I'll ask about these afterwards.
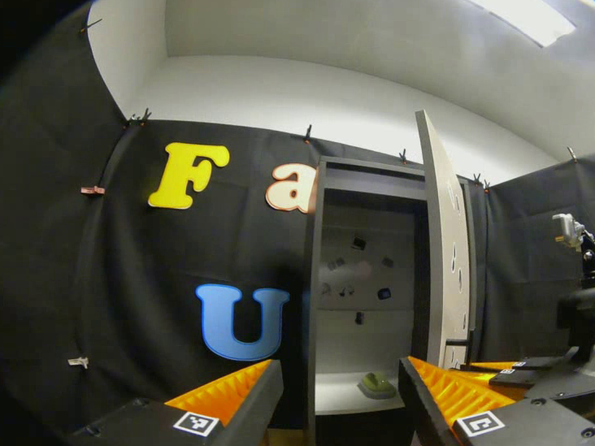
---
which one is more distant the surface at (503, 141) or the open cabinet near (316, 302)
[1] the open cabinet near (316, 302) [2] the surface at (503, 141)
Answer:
2
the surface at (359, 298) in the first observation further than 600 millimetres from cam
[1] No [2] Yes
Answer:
2
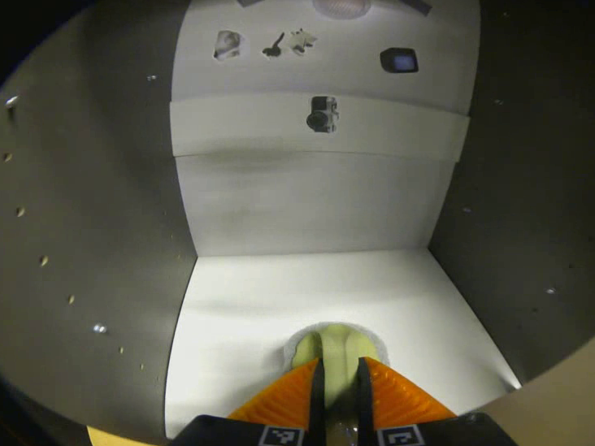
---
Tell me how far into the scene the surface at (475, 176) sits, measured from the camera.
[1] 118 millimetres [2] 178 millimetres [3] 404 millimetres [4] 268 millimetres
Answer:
4
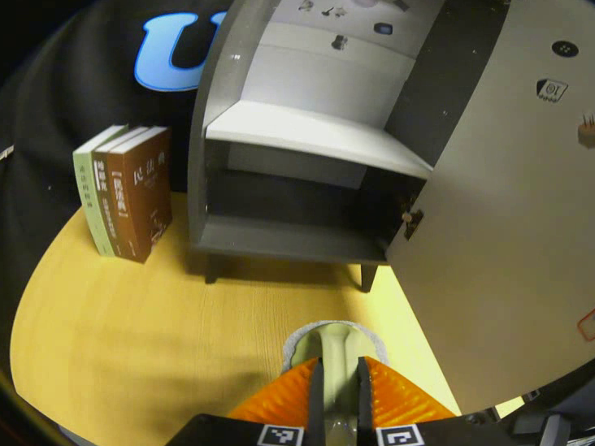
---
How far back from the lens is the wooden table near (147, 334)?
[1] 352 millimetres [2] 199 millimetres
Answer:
1
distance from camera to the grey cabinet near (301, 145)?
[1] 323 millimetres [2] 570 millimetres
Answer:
1
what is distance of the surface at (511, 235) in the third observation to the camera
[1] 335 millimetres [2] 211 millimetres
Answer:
2
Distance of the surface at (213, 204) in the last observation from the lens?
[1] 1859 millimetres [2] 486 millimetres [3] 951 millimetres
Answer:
2
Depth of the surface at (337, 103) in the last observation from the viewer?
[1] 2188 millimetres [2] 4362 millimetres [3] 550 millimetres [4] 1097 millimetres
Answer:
3
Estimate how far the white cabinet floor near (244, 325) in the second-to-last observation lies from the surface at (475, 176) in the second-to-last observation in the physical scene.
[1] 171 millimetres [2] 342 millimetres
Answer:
2
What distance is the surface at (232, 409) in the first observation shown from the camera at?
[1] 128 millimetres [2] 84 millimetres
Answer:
2
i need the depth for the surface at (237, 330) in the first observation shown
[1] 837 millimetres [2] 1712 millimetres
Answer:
1
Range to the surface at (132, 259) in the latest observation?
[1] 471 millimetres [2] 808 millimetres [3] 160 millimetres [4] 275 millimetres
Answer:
1
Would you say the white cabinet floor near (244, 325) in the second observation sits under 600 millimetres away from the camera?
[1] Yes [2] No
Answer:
1
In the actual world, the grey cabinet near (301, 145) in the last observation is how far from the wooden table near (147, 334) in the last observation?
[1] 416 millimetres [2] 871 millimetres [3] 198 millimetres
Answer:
1
